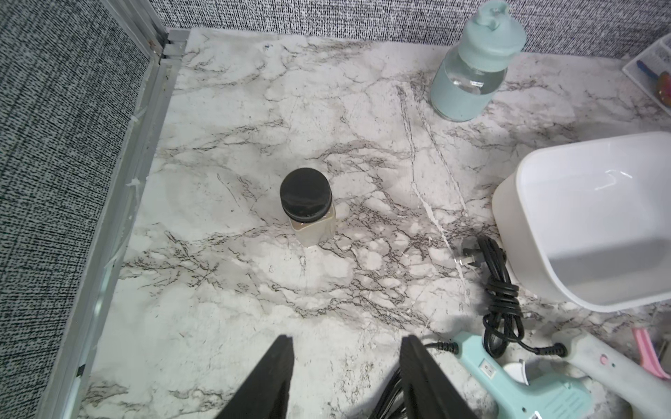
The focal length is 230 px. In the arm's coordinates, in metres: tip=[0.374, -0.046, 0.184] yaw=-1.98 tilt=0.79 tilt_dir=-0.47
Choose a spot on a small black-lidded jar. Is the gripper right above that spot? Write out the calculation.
Small black-lidded jar: at (306, 197)
Spot straight below the gripper: (333, 314)
Gap right in the picture ≈ -0.025 m
Gap up in the picture ≈ 0.090 m
Picture right, in the arm's axes = (cos(yaw), sin(yaw)) = (cos(-1.98), sin(-1.98)) = (-0.398, -0.917)
Picture up, in the arm's axes = (-sin(yaw), cos(yaw)) = (0.917, -0.398)
Move = gap right × picture right + gap up × picture up = -0.025 × (-0.398, -0.917) + 0.090 × (0.917, -0.398) = (0.092, -0.013) m
Goal = tip + move = (0.374, -0.046) + (0.092, -0.013) = (0.466, -0.059) m
Distance to move = √(0.092² + (-0.013)²) = 0.093 m
Lined up (within 0.02 m)? 0.093 ≥ 0.02, so no
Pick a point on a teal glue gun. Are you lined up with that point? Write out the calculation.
Teal glue gun: at (555, 396)
Spot straight below the gripper: (333, 314)
Gap right in the picture ≈ 0.224 m
Gap up in the picture ≈ -0.071 m
Picture right, in the arm's axes = (cos(yaw), sin(yaw)) = (cos(-1.98), sin(-1.98)) = (-0.398, -0.917)
Picture up, in the arm's axes = (-sin(yaw), cos(yaw)) = (0.917, -0.398)
Move = gap right × picture right + gap up × picture up = 0.224 × (-0.398, -0.917) + (-0.071) × (0.917, -0.398) = (-0.154, -0.177) m
Goal = tip + move = (0.374, -0.046) + (-0.154, -0.177) = (0.220, -0.223) m
Distance to move = √((-0.154)² + (-0.177)²) = 0.235 m
Lined up (within 0.02 m)? 0.235 ≥ 0.02, so no
